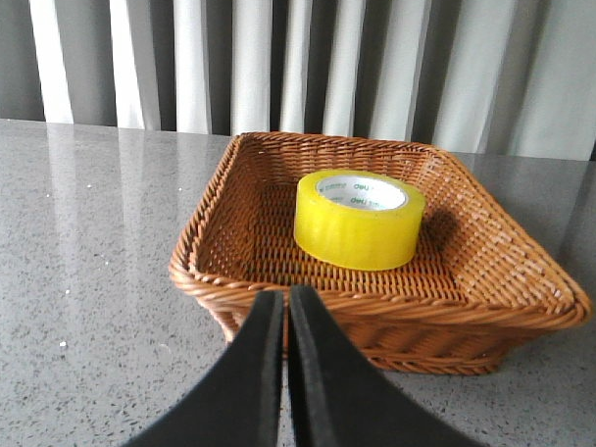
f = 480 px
Where in the image can you see the tape? Answer 'not visible' if you can't see it.
Answer:
[358, 219]
Point to the basket. Answer 'not visible' if you can't see it.
Answer:
[216, 278]
